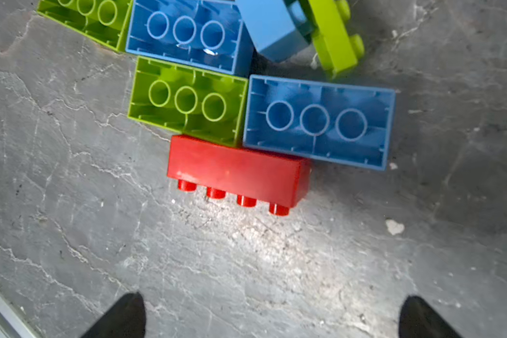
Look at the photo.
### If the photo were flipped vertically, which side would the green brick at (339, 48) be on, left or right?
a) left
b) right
b) right

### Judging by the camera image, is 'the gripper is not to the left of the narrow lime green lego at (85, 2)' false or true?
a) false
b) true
b) true

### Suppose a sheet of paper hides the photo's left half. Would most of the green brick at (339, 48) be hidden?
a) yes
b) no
b) no

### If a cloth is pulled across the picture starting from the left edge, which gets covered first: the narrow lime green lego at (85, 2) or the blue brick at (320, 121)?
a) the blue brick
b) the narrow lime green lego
b) the narrow lime green lego

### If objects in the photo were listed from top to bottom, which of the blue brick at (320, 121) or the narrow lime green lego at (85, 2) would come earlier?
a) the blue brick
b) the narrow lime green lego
b) the narrow lime green lego

